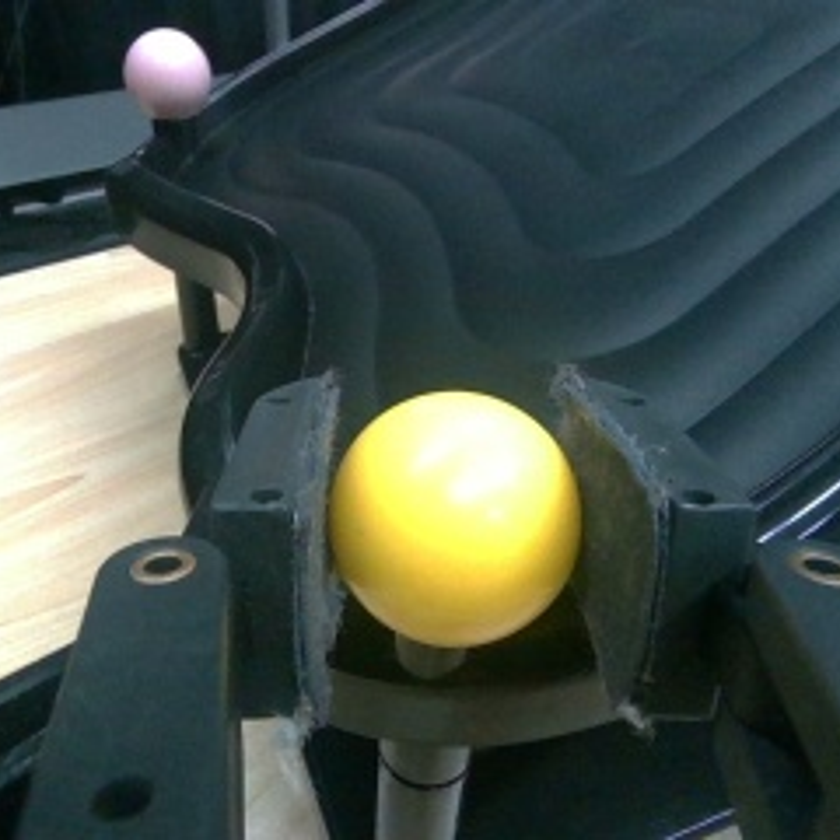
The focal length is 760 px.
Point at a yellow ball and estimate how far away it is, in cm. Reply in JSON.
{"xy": [453, 519], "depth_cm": 8.1}
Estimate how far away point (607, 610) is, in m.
0.081
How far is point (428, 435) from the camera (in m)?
0.087
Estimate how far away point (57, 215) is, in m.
1.972
